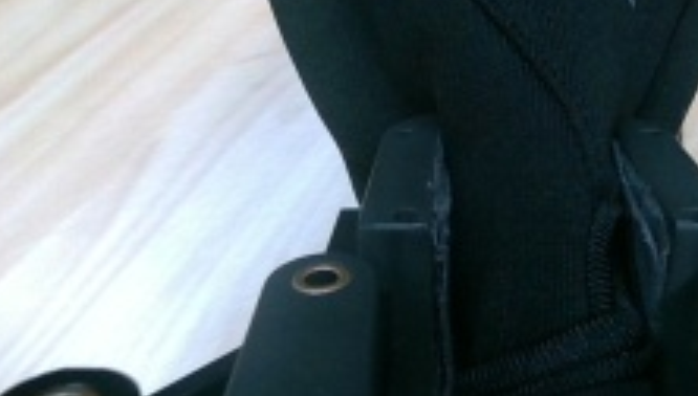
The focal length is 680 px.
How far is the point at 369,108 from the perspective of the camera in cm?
12.4

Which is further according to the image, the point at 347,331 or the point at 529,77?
the point at 529,77

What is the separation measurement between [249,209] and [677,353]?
0.624 ft

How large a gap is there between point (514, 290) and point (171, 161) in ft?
0.631

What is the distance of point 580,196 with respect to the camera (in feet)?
0.308

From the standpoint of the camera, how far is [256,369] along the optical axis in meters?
0.065

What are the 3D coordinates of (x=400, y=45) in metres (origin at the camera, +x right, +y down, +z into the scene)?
(0.009, -0.026, 0.117)

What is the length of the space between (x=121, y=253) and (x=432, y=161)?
182 millimetres

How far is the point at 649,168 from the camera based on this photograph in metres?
0.090

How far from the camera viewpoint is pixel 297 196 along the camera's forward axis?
0.837ft

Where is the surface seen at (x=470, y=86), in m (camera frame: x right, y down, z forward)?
(0.018, -0.017, 0.100)

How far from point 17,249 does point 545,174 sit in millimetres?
215

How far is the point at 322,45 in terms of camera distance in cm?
12.5

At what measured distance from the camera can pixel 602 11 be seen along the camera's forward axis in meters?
0.097

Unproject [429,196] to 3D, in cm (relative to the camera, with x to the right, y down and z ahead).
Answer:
(1.1, 0.0, 8.8)

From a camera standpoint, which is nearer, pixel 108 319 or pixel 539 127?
pixel 539 127

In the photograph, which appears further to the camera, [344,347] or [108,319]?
[108,319]

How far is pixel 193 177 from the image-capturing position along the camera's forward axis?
262mm

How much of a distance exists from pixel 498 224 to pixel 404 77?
0.035 metres

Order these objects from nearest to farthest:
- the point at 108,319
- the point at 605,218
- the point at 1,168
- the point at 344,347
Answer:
the point at 344,347 → the point at 605,218 → the point at 108,319 → the point at 1,168

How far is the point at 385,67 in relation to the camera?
0.122 metres

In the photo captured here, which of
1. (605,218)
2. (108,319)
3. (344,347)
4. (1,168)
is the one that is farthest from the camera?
(1,168)

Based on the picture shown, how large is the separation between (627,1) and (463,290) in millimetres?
51
